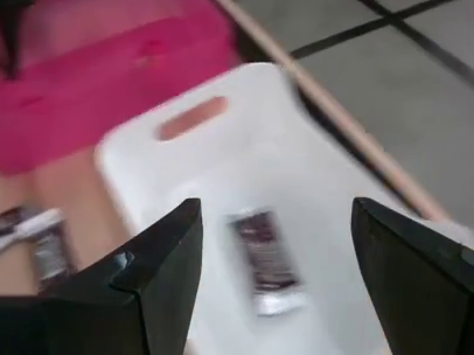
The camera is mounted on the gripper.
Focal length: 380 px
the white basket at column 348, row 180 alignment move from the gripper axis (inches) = right 2.1, down 1.9
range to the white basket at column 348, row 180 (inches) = 9.8
